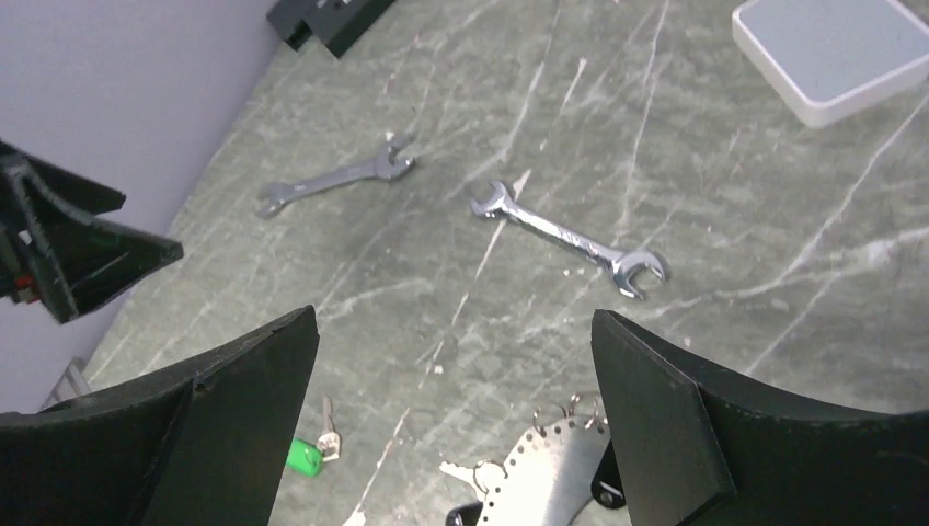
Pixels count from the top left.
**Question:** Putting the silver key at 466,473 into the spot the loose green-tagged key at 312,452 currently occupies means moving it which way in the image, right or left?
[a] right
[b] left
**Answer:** [b]

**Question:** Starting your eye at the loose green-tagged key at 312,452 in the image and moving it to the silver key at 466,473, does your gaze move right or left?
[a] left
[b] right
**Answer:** [b]

